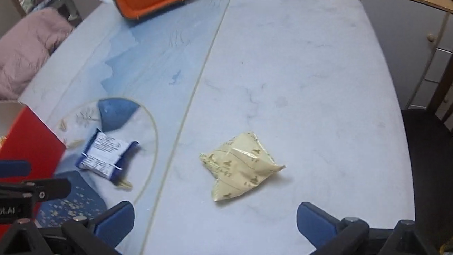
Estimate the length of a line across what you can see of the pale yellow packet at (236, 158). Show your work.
Real span ≈ 5.7 cm
Edges: (228, 141), (251, 188)
Span in pixels = √((251 - 228)² + (188 - 141)²) = 52 px
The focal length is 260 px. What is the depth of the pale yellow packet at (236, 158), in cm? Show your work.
Distance = focal length · real span / span in pixels = 260 · 5.7 / 52 = 28.5 cm
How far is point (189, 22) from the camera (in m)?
0.51
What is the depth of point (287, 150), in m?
0.30
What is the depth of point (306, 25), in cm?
43.9
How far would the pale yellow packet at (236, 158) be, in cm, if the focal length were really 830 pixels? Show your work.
Distance = focal length · real span / span in pixels = 830 · 5.7 / 52 = 91.0 cm
